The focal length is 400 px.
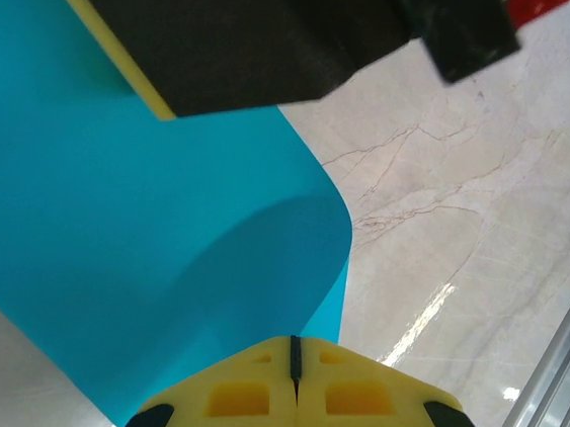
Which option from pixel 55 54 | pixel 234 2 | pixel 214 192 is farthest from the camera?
pixel 214 192

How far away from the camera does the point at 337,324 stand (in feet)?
0.484

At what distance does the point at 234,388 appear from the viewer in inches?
2.80

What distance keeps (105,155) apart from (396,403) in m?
0.094

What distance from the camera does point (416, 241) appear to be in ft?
0.567

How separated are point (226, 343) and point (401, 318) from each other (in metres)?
0.081

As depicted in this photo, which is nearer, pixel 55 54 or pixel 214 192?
pixel 55 54

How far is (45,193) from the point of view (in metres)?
0.103

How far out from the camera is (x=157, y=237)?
0.385ft

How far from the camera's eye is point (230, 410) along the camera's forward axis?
0.237ft

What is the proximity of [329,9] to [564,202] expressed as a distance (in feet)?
0.786

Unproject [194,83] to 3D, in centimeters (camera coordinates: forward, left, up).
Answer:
(7.3, 1.7, 2.4)

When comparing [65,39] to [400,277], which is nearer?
[65,39]

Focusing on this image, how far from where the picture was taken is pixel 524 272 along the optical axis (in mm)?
216

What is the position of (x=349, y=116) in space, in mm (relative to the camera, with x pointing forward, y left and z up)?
(153, -25, 37)

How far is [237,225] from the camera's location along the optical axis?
129 millimetres

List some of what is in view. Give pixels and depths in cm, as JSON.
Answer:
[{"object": "counter", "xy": [462, 168], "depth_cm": 18.7}, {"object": "sheet", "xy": [129, 250], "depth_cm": 11.3}]
